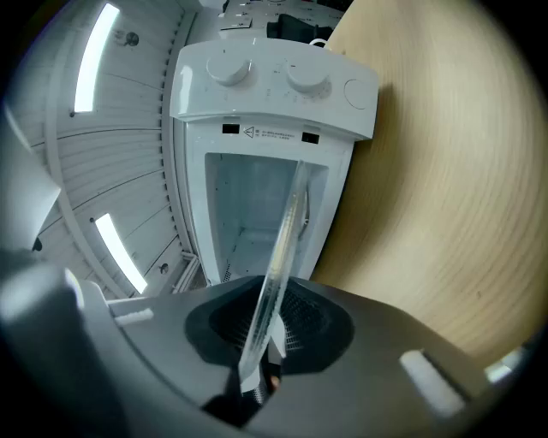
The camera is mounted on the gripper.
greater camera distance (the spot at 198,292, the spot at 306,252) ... the spot at 306,252
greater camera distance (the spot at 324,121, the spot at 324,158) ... the spot at 324,158
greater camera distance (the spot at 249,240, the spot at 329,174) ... the spot at 249,240
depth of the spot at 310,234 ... 9 in
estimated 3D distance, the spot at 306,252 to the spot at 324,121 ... 8 in
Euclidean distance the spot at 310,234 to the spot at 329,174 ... 4 in
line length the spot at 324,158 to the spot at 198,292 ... 8 in
